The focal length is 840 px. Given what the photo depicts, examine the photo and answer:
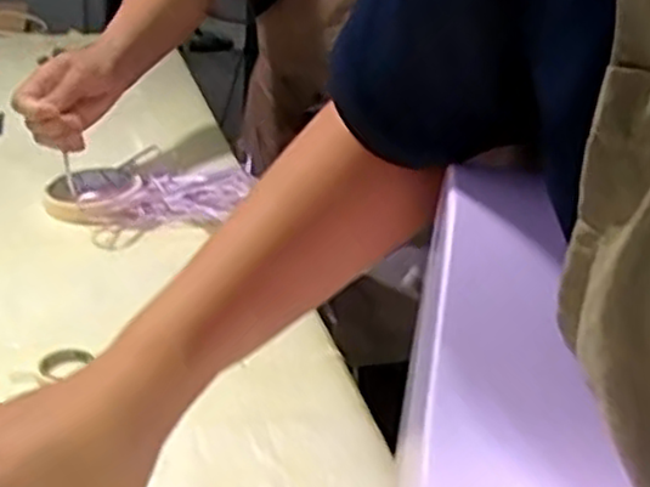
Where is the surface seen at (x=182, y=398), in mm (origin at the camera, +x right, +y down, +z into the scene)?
(-59, 65, 349)

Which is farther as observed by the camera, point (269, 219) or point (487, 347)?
point (269, 219)

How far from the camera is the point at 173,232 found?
2.350 ft

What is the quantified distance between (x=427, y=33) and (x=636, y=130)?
102mm

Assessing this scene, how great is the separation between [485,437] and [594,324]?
5.9cm

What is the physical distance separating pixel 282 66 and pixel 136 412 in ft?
2.49

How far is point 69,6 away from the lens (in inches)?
60.72

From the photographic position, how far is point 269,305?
37.3 cm

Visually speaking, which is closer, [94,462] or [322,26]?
[94,462]

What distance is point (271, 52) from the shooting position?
40.75 inches

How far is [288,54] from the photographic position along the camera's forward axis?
1.02 m

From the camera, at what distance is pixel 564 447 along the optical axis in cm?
25.1

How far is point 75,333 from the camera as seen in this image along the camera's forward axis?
0.57 meters

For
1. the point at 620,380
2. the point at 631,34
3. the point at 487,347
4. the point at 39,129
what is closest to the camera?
the point at 631,34

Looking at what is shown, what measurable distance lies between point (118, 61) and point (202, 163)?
0.14 m

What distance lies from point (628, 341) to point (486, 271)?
0.273ft

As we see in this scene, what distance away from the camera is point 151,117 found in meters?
1.09

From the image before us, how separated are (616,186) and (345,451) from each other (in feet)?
1.03

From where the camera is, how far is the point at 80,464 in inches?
12.65

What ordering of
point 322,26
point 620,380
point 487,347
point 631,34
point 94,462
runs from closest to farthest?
1. point 631,34
2. point 620,380
3. point 487,347
4. point 94,462
5. point 322,26

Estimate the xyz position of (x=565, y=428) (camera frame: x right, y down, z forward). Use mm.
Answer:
(72, 55, 255)

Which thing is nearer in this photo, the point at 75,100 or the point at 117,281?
the point at 117,281

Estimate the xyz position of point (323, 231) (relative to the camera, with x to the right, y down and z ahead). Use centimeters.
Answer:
(-0.1, -0.6, 38.1)
